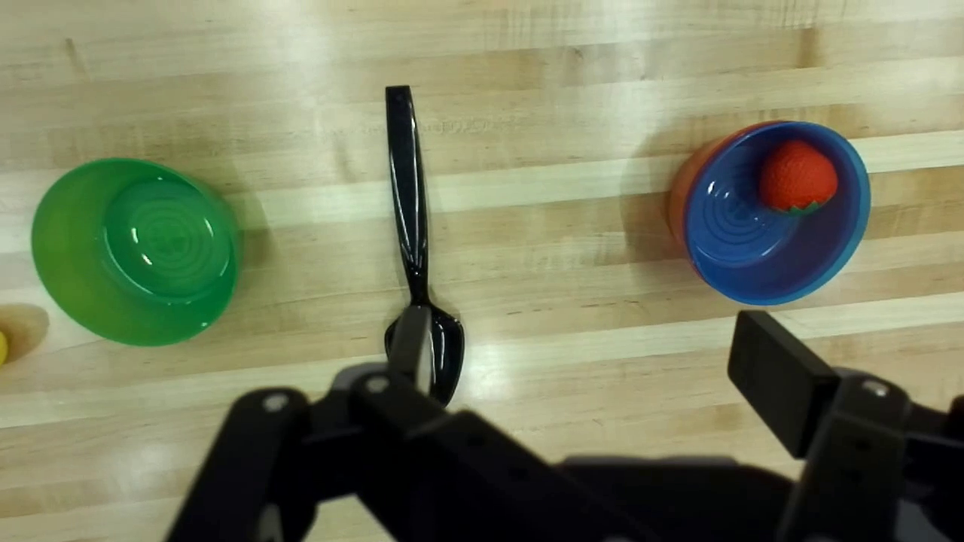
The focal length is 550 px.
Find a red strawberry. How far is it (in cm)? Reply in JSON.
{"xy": [797, 178], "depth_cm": 35.1}
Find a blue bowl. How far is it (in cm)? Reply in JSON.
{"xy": [742, 225], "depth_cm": 40.0}
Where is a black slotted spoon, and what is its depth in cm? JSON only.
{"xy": [408, 188], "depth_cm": 37.3}
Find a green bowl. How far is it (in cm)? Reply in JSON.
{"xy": [136, 252], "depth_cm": 37.9}
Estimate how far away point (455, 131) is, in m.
0.379
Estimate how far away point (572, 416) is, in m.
0.449
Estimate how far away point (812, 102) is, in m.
0.397
